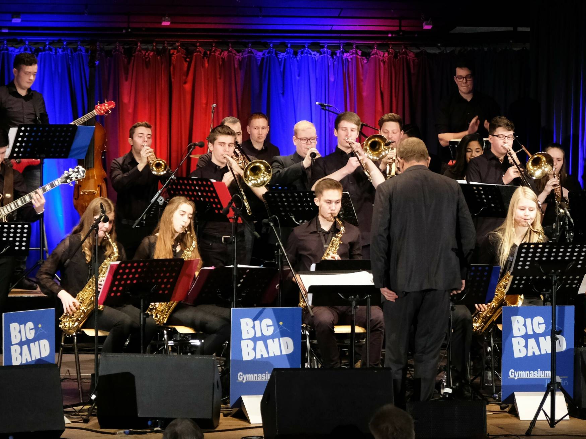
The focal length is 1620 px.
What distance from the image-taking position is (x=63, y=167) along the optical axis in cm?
1805

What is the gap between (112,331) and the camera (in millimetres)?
11900

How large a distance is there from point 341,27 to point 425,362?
9.08 meters

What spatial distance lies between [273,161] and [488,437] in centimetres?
760

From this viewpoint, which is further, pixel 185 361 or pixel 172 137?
pixel 172 137

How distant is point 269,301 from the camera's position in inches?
473

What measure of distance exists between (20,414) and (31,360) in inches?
82.4

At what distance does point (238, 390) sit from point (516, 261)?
2006 mm

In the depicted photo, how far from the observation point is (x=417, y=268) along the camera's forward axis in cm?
959

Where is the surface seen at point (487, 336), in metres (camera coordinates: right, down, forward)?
(1.51, 0.91, 12.61)

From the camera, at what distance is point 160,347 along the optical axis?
509 inches

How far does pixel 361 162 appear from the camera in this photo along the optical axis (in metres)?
13.7

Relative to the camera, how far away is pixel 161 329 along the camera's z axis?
12.2 meters

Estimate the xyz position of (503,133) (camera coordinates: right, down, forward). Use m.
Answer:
(1.92, -0.79, 14.82)

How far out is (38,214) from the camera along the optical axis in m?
14.6

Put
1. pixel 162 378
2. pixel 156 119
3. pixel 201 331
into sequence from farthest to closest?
pixel 156 119, pixel 201 331, pixel 162 378

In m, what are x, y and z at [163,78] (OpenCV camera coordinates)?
(-1.45, -1.58, 18.23)

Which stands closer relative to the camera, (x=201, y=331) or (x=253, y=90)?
(x=201, y=331)

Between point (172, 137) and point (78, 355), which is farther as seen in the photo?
point (172, 137)

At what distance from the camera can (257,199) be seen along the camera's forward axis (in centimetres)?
1427

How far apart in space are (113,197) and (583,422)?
334 inches

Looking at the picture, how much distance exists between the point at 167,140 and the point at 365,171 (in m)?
4.85

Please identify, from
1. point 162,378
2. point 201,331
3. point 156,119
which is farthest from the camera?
point 156,119
